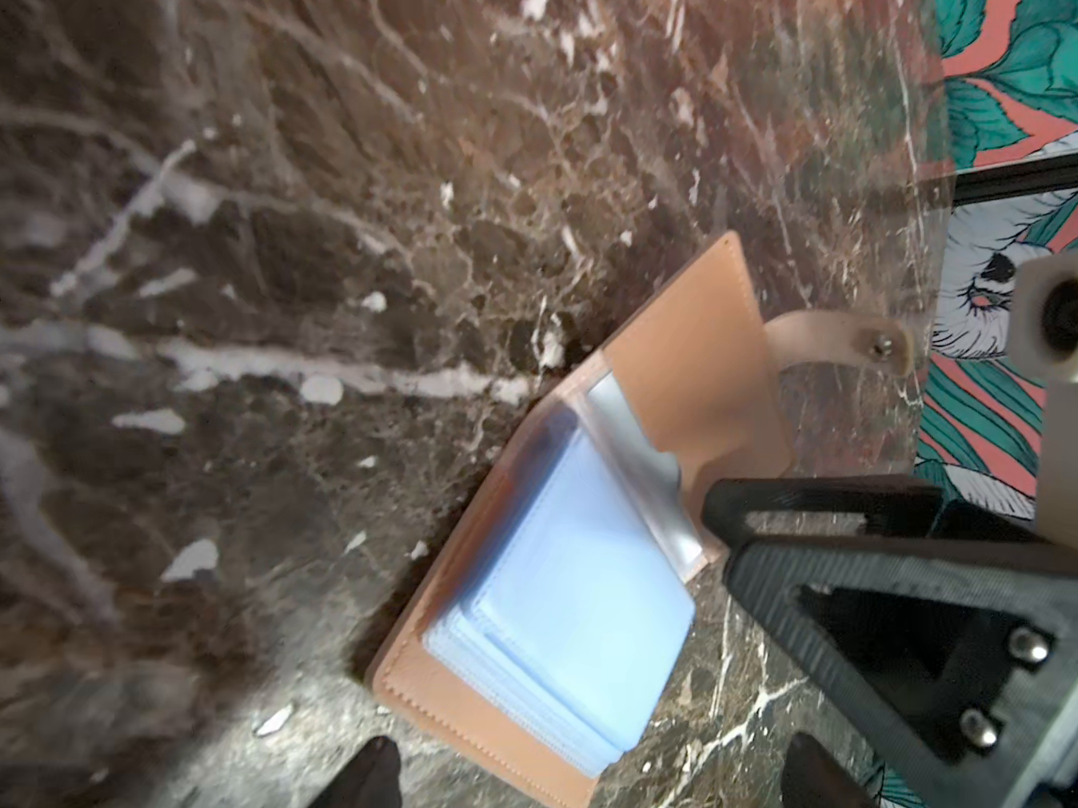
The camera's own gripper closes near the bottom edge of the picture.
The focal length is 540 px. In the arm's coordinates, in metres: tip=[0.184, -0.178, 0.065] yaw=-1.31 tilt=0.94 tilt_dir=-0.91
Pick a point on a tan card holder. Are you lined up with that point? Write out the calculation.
Tan card holder: pixel (693, 357)
Where the gripper would land, going straight down: (413, 673)
Error right in the picture ~ 0.098 m
Error up in the picture ~ 0.068 m
Picture right, in the arm's axes = (cos(yaw), sin(yaw)) = (cos(-1.31), sin(-1.31)) = (0.258, -0.966)
Picture up, in the arm's axes = (-sin(yaw), cos(yaw)) = (0.966, 0.258)
Move = error right * picture right + error up * picture up = 0.098 * (0.258, -0.966) + 0.068 * (0.966, 0.258) = (0.091, -0.077) m
Goal = tip + move = (0.184, -0.178) + (0.091, -0.077) = (0.275, -0.255) m
Length of the move = sqrt(0.091**2 + (-0.077)**2) = 0.119 m
Lined up (within 0.02 m)? 0.119 >= 0.02, so no
